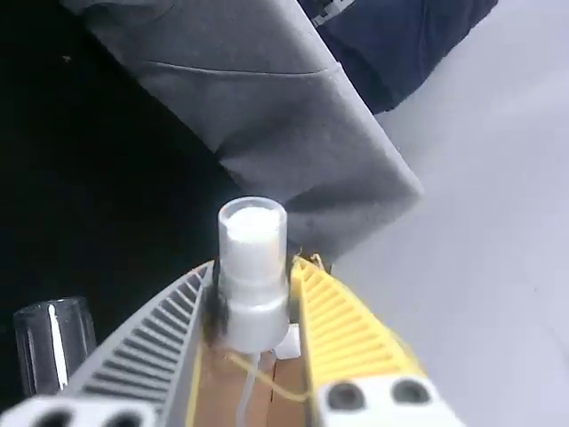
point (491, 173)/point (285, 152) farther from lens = point (491, 173)
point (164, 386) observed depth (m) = 0.083
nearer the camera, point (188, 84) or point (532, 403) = point (188, 84)
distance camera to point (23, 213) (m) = 0.293
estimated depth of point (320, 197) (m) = 0.491
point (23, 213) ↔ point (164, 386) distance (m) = 0.266
